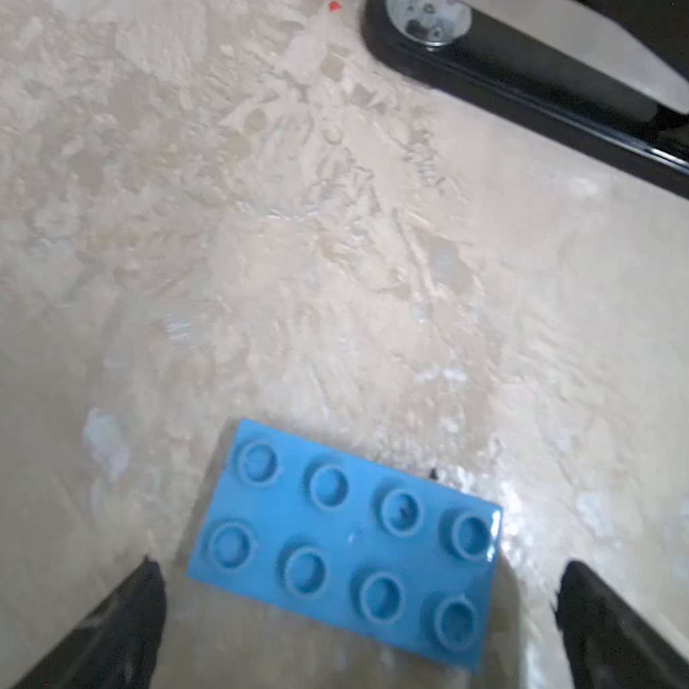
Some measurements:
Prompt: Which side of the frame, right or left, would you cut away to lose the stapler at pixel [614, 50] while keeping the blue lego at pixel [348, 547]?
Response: right

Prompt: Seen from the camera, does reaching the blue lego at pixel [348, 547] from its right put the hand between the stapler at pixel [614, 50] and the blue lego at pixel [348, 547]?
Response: yes

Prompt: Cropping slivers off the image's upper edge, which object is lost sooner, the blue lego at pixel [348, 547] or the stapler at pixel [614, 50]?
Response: the stapler

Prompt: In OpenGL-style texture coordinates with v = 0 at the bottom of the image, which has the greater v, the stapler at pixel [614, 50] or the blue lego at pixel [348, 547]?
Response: the stapler

